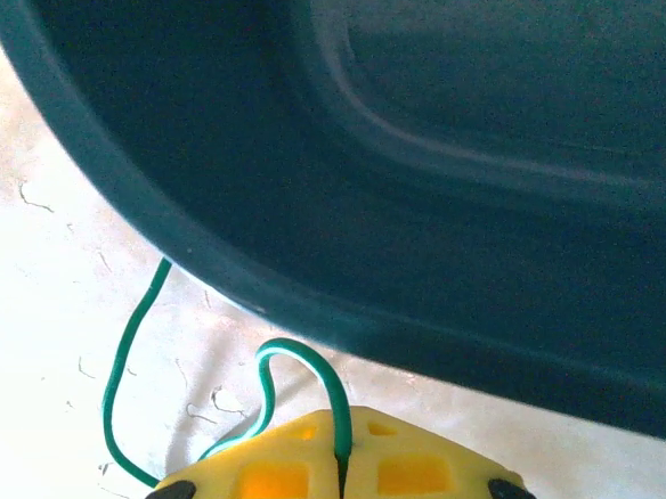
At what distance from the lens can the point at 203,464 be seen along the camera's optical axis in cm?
6.8

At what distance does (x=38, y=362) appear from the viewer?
14.4 cm

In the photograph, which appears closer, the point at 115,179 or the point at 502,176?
the point at 115,179

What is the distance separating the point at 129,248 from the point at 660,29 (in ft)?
0.43

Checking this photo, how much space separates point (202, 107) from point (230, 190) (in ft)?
0.05

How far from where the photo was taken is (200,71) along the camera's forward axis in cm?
7.0

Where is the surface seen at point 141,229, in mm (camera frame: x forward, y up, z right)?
(49, 2, -21)

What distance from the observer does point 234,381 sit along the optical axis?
12.7cm

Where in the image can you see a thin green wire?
(297,352)

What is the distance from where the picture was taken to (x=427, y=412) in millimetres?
115

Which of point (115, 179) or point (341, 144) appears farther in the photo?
point (341, 144)

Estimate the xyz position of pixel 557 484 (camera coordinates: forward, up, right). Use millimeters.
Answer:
(111, -60, 57)

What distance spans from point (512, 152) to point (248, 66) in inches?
2.19

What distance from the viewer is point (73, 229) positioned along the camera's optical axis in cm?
12.9

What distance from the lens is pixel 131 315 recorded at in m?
0.13

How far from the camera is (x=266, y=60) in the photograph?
92mm

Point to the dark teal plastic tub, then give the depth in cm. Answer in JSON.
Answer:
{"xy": [448, 202], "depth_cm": 9.4}

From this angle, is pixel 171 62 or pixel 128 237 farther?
pixel 128 237

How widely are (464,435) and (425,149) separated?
0.07 meters
